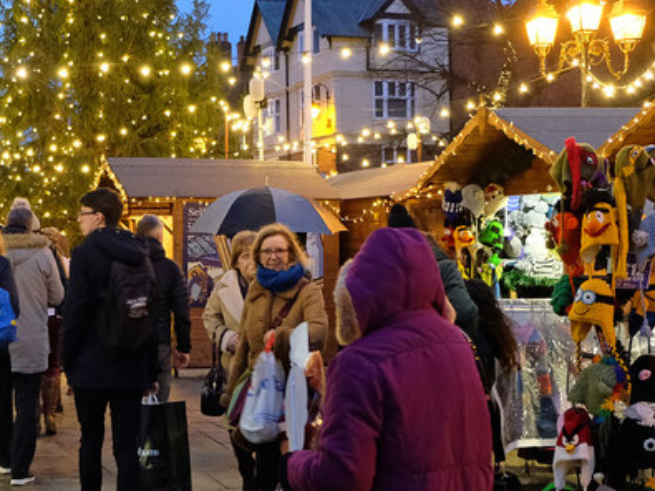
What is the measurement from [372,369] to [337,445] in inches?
8.0

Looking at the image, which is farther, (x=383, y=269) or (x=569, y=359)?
(x=569, y=359)

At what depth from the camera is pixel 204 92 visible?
2558cm

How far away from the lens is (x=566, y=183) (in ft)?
19.1

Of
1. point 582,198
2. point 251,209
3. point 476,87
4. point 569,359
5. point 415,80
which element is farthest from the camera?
point 415,80

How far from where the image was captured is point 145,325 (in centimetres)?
627

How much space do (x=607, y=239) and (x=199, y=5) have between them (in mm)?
21533

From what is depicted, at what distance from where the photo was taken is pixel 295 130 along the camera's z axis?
161ft

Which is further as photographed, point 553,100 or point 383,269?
point 553,100

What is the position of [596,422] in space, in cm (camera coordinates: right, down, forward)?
(123, 82, 574)

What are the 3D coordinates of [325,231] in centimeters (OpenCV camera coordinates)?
(-2, -12, 1069)

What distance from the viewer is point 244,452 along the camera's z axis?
7.42 meters

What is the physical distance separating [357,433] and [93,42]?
75.4 ft

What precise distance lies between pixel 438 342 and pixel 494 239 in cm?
550

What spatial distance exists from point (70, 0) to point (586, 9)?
538 inches

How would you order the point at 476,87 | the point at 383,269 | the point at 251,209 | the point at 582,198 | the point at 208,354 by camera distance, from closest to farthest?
the point at 383,269 < the point at 582,198 < the point at 251,209 < the point at 208,354 < the point at 476,87

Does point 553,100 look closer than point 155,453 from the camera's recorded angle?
No

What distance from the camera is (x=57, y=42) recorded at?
81.7ft

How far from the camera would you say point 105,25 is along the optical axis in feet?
81.9

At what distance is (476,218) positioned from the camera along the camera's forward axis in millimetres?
9202

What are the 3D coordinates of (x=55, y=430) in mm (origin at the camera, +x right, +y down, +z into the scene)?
(-2491, 1692, 10952)

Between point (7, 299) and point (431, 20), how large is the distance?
41255 mm

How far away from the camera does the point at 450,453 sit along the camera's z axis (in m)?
3.06
